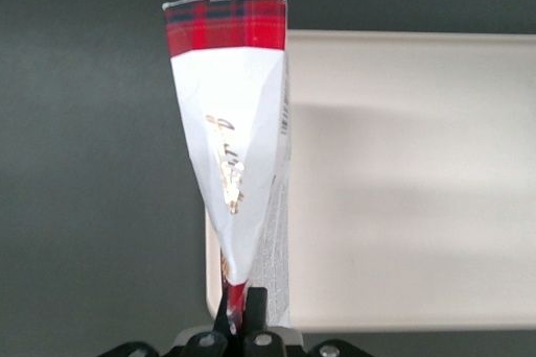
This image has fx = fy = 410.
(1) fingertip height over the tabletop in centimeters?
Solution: 20
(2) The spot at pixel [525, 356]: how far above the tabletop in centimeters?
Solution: 0
